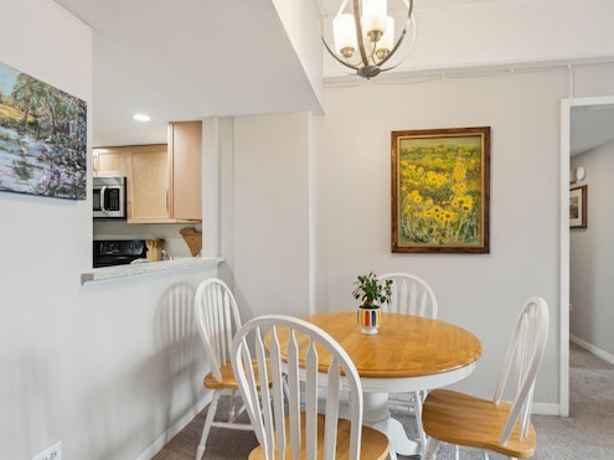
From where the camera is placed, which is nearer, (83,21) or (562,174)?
(83,21)

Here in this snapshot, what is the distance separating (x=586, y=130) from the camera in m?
3.38

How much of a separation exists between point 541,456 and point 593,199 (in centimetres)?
295

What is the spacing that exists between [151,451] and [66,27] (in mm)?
2051

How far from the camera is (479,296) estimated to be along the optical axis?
8.63ft

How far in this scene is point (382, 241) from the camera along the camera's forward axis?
279 cm

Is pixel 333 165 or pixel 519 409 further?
pixel 333 165

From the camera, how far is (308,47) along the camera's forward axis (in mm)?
2331

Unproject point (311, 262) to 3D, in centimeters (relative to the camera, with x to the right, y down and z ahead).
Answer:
(4, 23, 278)

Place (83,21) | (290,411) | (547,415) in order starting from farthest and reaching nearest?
(547,415) > (83,21) > (290,411)

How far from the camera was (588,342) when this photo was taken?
155 inches

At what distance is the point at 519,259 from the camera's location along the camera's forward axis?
2583 mm

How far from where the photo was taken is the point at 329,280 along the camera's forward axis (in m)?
2.87

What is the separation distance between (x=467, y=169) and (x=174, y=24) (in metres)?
1.96

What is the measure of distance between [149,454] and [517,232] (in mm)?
2599

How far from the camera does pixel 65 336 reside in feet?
5.06

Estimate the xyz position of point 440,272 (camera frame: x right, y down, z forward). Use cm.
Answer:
(94, 30, 269)

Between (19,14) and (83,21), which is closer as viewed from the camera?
(19,14)

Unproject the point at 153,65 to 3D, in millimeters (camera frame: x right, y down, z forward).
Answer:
(-803, -863, 2093)

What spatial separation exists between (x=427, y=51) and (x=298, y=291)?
1879 millimetres

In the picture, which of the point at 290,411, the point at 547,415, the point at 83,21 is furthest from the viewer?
the point at 547,415

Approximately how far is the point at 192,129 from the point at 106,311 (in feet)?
5.87

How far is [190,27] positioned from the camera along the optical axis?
1.71m
